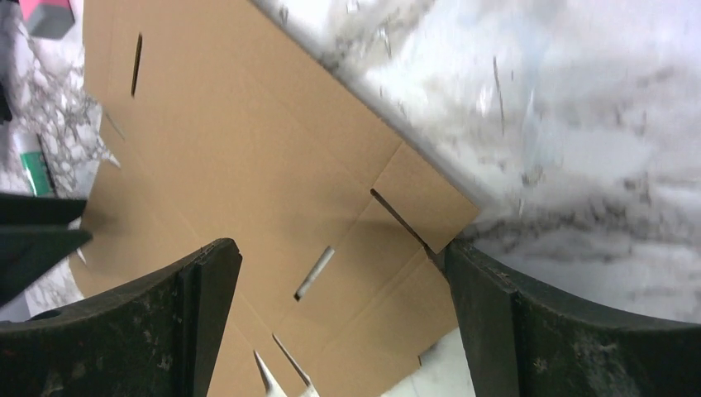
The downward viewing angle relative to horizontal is 54°.
